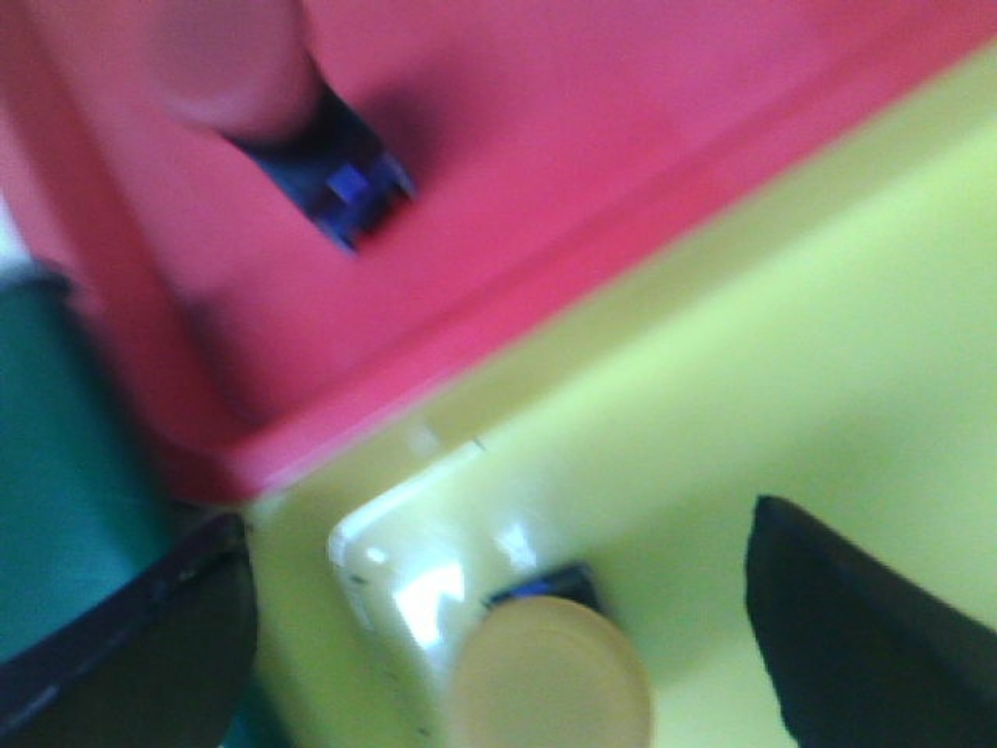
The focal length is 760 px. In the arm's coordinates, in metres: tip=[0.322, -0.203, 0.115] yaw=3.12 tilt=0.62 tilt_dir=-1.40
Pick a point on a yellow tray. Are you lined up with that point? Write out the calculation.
Yellow tray: at (804, 354)
Spot straight below the gripper: (560, 558)
Offset right in the image ≈ 0.071 m
Offset up in the image ≈ 0.055 m
Image right, in the arm's axes = (cos(yaw), sin(yaw)) = (cos(3.12), sin(3.12)) = (-1.000, 0.022)
Image up, in the arm's axes = (-sin(yaw), cos(yaw)) = (-0.022, -1.000)
Move = offset right × image right + offset up × image up = 0.071 × (-1.000, 0.022) + 0.055 × (-0.022, -1.000) = (-0.072, -0.053) m
Target = tip + move = (0.322, -0.203) + (-0.072, -0.053) = (0.250, -0.256) m
Distance to move = √((-0.072)² + (-0.053)²) = 0.089 m
Lined up (within 0.02 m)? 0.089 ≥ 0.02, so no
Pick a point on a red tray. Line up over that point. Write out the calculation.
Red tray: at (569, 136)
Spot straight below the gripper: (560, 558)
Offset right in the image ≈ 0.008 m
Offset up in the image ≈ 0.127 m
Image right, in the arm's axes = (cos(yaw), sin(yaw)) = (cos(3.12), sin(3.12)) = (-1.000, 0.022)
Image up, in the arm's axes = (-sin(yaw), cos(yaw)) = (-0.022, -1.000)
Move = offset right × image right + offset up × image up = 0.008 × (-1.000, 0.022) + 0.127 × (-0.022, -1.000) = (-0.011, -0.127) m
Target = tip + move = (0.322, -0.203) + (-0.011, -0.127) = (0.311, -0.330) m
Distance to move = √((-0.011)² + (-0.127)²) = 0.127 m
Lined up to begin with (within 0.02 m)? 0.127 ≥ 0.02, so no
